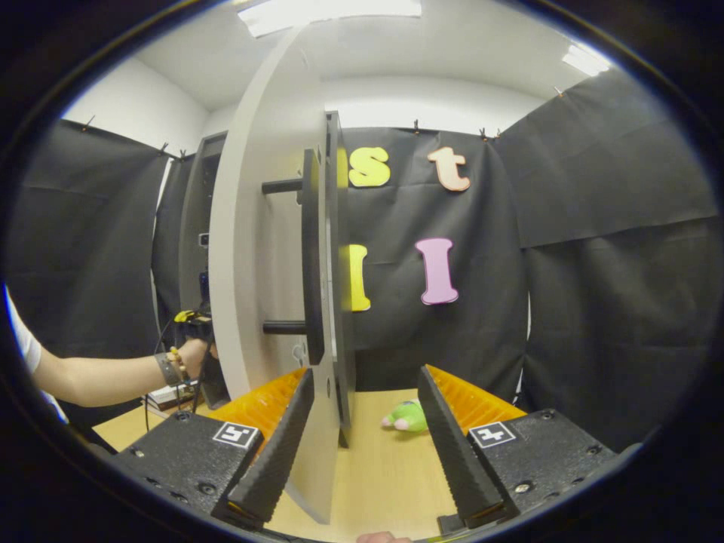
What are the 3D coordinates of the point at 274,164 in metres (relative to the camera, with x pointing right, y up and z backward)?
(-0.068, 0.095, -0.163)

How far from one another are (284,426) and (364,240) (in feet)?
3.062

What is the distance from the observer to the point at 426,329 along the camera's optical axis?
943 millimetres

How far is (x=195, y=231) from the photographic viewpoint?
0.471m

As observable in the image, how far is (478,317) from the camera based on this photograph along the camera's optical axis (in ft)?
3.018

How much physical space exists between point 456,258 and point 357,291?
435mm

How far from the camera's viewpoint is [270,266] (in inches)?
6.34

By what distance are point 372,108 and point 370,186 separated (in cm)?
60.9

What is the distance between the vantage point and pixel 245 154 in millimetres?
116

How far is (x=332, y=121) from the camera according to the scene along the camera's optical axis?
0.472 m

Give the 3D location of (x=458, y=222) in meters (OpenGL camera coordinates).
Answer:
(0.403, 0.234, -0.943)

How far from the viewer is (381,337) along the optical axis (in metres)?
0.956

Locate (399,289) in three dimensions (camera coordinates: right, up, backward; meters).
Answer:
(0.150, -0.084, -0.962)

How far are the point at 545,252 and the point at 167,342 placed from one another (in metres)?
1.706

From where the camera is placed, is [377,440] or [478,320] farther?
[478,320]

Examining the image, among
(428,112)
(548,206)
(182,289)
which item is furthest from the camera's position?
(428,112)

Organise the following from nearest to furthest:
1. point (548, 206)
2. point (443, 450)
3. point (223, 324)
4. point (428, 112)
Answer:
point (443, 450) → point (223, 324) → point (548, 206) → point (428, 112)

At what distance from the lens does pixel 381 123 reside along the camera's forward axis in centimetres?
102.8

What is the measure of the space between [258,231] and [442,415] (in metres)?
0.155

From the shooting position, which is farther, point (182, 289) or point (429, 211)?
point (429, 211)

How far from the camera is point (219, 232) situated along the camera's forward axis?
111 mm

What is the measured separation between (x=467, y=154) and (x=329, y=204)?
2.903 feet

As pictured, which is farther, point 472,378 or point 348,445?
point 472,378
